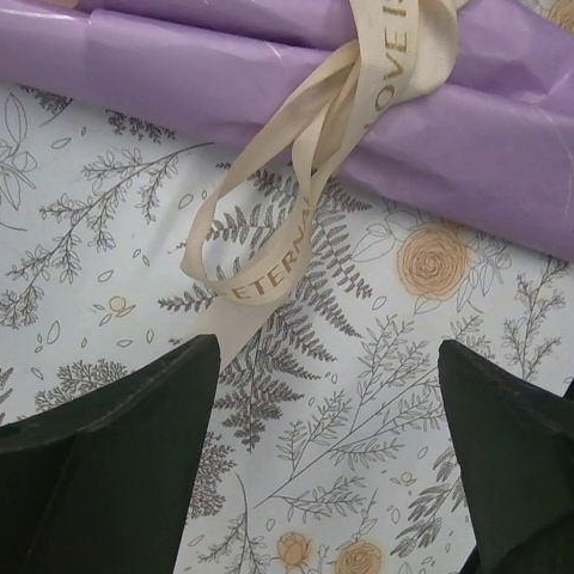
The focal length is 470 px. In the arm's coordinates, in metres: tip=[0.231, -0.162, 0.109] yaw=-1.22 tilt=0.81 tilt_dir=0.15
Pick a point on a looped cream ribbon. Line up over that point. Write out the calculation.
Looped cream ribbon: pixel (403, 53)
Where the gripper would land: (293, 310)
Gap right in the picture ~ 0.028 m
Gap up in the picture ~ 0.096 m
Picture right, in the arm's axes = (cos(yaw), sin(yaw)) = (cos(-1.22), sin(-1.22)) = (0.344, -0.939)
Picture up, in the arm's axes = (-sin(yaw), cos(yaw)) = (0.939, 0.344)
Move = gap right * picture right + gap up * picture up = 0.028 * (0.344, -0.939) + 0.096 * (0.939, 0.344) = (0.100, 0.007) m
Target = tip + move = (0.231, -0.162) + (0.100, 0.007) = (0.331, -0.155) m
Length of the move = sqrt(0.100**2 + 0.007**2) = 0.100 m
Lined up before the move (within 0.02 m)? 0.100 >= 0.02, so no
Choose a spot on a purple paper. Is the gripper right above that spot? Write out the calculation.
Purple paper: pixel (527, 152)
Where the gripper would land: (293, 310)
Gap right in the picture ~ 0.087 m
Gap up in the picture ~ 0.070 m
Picture right, in the arm's axes = (cos(yaw), sin(yaw)) = (cos(-1.22), sin(-1.22)) = (0.344, -0.939)
Picture up, in the arm's axes = (-sin(yaw), cos(yaw)) = (0.939, 0.344)
Move = gap right * picture right + gap up * picture up = 0.087 * (0.344, -0.939) + 0.070 * (0.939, 0.344) = (0.096, -0.058) m
Target = tip + move = (0.231, -0.162) + (0.096, -0.058) = (0.327, -0.220) m
Length of the move = sqrt(0.096**2 + (-0.058)**2) = 0.112 m
Lined up (within 0.02 m)? 0.112 >= 0.02, so no
